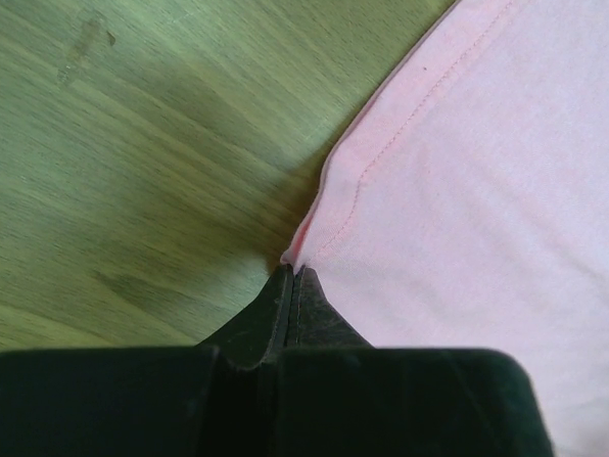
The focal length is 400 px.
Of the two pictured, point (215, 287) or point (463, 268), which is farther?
point (463, 268)

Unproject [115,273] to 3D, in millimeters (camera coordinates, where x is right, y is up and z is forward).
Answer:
(-69, -17, 147)

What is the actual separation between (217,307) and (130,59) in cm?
9.5

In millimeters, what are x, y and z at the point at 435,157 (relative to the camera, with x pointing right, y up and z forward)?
(56, 30, 170)

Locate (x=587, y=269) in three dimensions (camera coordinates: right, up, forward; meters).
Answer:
(0.162, -0.023, 0.223)

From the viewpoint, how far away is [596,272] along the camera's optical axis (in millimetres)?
226

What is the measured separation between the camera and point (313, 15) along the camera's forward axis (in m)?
0.139

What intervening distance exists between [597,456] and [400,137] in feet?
1.037

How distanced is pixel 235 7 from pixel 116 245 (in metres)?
0.091

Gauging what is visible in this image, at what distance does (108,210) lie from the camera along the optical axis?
0.456 feet

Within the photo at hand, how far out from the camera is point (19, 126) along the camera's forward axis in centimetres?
12.4

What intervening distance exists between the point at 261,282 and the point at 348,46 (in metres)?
0.097

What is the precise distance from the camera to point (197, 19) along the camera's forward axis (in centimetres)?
12.9

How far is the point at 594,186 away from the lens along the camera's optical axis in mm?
205

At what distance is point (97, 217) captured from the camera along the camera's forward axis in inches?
5.46

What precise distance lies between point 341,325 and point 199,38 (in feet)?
0.336

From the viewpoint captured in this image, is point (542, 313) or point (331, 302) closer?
point (331, 302)

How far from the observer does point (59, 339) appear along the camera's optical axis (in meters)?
0.149

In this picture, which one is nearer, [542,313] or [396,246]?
[396,246]

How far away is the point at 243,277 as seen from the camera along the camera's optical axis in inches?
6.41

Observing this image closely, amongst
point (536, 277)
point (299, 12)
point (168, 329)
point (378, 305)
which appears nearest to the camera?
point (299, 12)

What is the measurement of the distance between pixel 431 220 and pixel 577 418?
0.216 meters

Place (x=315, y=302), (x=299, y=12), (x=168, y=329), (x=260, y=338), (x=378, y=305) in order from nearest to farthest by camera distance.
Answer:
(x=260, y=338) < (x=315, y=302) < (x=299, y=12) < (x=168, y=329) < (x=378, y=305)
